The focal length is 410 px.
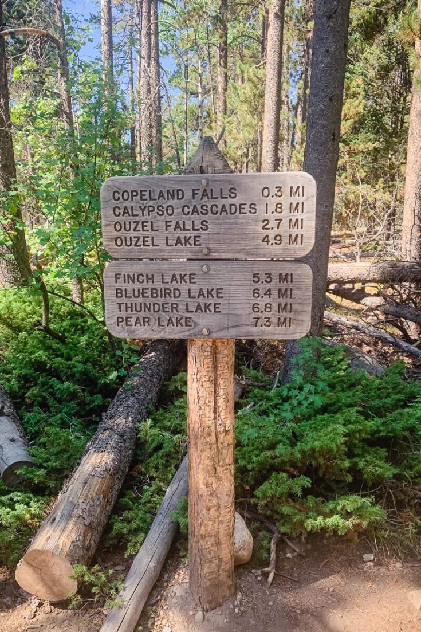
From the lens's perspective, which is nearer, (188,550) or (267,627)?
(267,627)

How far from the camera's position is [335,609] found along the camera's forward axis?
8.52 feet

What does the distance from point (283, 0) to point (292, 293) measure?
412 inches

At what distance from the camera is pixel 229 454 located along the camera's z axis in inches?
95.0

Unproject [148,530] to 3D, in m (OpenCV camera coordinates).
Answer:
(-0.48, 1.66, 3.18)

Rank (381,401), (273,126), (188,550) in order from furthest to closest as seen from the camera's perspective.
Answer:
(273,126), (381,401), (188,550)

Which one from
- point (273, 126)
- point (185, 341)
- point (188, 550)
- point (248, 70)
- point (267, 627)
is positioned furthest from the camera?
point (248, 70)

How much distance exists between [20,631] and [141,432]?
5.72ft

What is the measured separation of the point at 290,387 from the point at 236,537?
5.79 feet

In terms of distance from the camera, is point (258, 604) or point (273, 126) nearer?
point (258, 604)

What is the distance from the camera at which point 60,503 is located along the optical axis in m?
3.06

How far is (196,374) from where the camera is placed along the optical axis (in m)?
2.28

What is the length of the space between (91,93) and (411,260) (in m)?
5.55

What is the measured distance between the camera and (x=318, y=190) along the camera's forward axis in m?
4.40

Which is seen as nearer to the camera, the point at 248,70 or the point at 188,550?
the point at 188,550

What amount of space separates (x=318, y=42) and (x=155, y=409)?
14.1ft

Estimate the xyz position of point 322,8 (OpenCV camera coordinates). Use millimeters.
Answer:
(1127, -3104, 4129)

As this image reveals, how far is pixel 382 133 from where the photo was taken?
11086 millimetres

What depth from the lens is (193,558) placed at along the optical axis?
2551mm

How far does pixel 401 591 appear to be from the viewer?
268 centimetres

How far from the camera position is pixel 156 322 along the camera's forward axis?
207 centimetres

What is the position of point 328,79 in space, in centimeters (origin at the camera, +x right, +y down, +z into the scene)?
(121, -243, 420)

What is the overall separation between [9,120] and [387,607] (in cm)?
758
